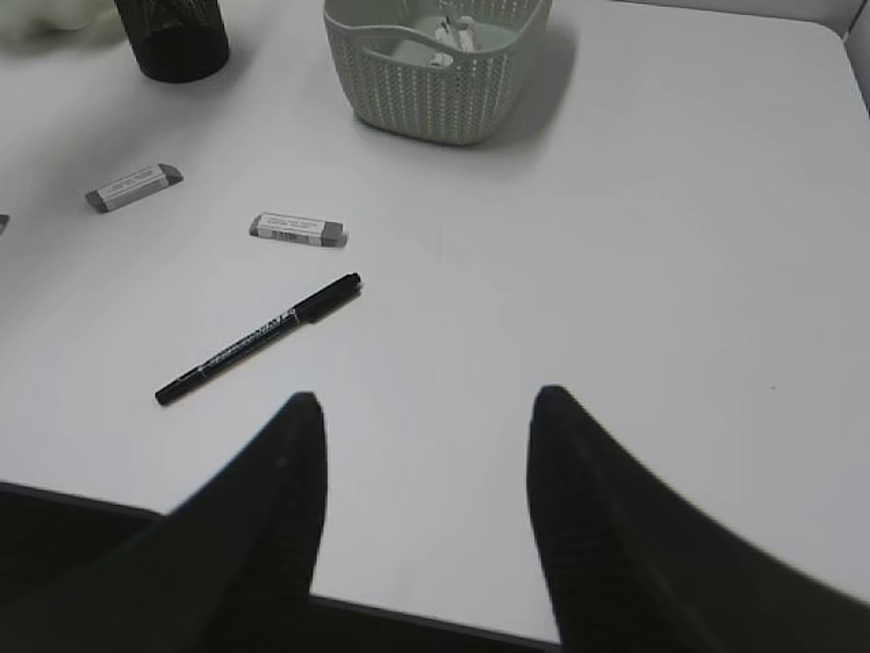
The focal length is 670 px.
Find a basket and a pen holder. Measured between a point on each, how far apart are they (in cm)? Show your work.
Basket: pixel (435, 80), depth ≈ 45.9 cm
Pen holder: pixel (171, 36), depth ≈ 53.2 cm
Offset across the image ≈ 21.7 cm
Depth offset = 53.2 − 45.9 = 7.3 cm
Straight-line distance = √(offset across the image² + depth offset²) = √(21.7² + 7.3²) = 22.9 cm
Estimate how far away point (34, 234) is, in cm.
45.1
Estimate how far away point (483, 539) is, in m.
0.33
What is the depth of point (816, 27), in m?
0.62
